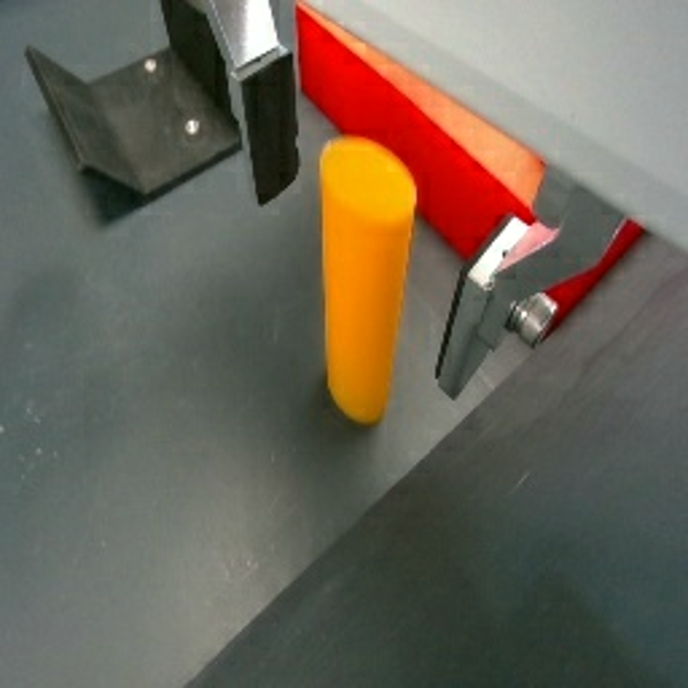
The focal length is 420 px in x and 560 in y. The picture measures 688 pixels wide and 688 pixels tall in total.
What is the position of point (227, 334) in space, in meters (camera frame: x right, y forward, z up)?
(-0.059, 0.227, 0.004)

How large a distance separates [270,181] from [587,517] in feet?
0.422

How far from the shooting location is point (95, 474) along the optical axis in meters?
0.194

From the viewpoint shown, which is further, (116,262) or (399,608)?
(116,262)

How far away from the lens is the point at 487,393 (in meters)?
0.211

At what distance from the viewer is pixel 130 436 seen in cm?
20.2

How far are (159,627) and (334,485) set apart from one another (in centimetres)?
8.3

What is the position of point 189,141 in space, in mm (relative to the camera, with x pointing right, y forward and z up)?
(-102, 290, 106)

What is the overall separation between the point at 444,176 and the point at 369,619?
17.8cm

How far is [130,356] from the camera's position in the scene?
0.727 ft

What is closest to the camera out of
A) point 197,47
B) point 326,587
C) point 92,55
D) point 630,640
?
point 630,640

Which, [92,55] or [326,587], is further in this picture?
[92,55]

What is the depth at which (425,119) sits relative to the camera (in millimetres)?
230

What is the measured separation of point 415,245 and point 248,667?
0.188 metres

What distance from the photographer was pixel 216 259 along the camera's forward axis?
0.822 feet

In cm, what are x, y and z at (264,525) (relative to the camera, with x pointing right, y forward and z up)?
(-3.1, 18.4, -6.0)

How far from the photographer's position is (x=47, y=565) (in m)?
0.177

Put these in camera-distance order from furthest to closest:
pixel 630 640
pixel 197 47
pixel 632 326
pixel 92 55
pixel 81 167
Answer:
pixel 92 55
pixel 197 47
pixel 81 167
pixel 632 326
pixel 630 640

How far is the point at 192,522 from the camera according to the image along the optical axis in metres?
0.184

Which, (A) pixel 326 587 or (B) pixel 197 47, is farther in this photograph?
(B) pixel 197 47

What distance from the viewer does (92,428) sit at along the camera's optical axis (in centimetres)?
20.4

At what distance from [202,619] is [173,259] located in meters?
0.154

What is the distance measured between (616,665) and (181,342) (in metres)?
0.204
